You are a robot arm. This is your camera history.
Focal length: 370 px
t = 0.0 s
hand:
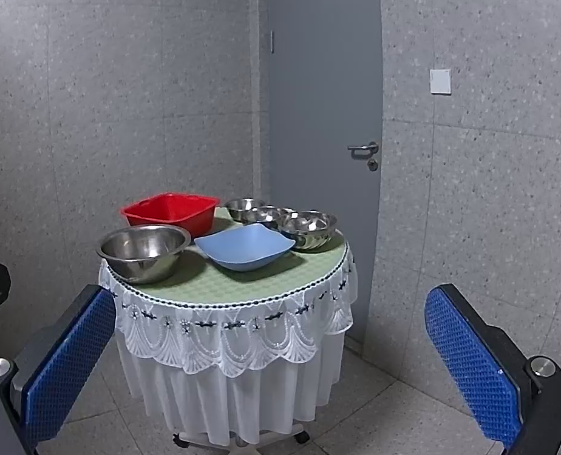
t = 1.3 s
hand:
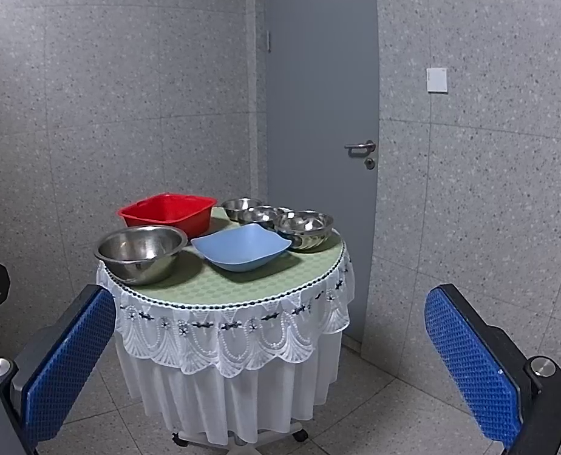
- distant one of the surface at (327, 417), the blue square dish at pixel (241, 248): surface at (327, 417)
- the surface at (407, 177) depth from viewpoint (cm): 144.1
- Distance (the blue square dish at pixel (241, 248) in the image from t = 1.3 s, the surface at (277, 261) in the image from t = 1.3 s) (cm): 8.8
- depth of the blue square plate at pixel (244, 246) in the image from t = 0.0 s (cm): 82.2
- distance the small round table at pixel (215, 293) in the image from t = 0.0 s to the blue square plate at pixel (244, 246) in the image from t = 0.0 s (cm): 16.4
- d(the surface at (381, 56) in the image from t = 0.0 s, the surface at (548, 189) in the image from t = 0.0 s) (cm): 89.7
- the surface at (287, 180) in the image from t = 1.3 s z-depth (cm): 217.7
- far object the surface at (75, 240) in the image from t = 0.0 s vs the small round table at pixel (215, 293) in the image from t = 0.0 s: surface at (75, 240) in the image from t = 0.0 s
